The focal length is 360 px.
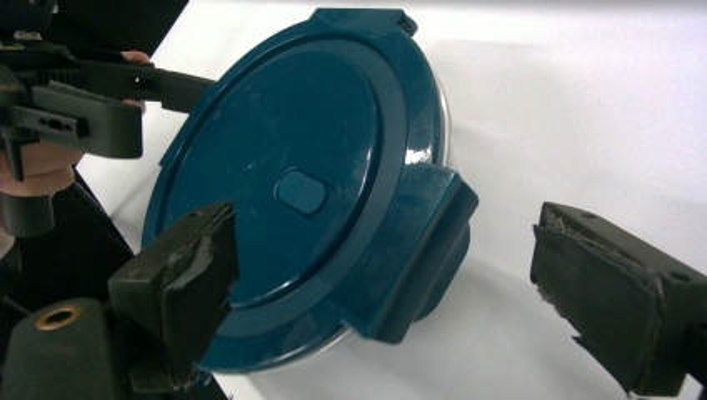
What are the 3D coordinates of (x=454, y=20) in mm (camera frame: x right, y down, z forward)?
(59, -104, 209)

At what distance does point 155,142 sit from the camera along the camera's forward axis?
357mm

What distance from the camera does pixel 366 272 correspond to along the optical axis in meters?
0.10

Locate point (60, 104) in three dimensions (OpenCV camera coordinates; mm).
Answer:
(-118, -39, 146)

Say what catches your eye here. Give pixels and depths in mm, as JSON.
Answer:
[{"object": "lid", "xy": [284, 167], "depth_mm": 134}]

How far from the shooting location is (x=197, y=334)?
7.2 cm

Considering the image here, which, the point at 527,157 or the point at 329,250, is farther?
the point at 527,157

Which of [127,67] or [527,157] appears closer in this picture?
[527,157]

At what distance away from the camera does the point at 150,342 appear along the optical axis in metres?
0.06

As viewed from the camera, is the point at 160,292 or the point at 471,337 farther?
the point at 471,337

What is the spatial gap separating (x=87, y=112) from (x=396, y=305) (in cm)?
14.2

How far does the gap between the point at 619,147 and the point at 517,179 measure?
1.51 inches

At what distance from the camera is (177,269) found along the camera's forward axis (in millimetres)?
69

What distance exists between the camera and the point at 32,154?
185 mm

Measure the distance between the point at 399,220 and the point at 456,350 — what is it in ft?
0.25

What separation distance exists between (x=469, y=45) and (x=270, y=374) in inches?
8.05

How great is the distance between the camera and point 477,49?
0.19 meters

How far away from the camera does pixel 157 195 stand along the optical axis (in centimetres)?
17.1
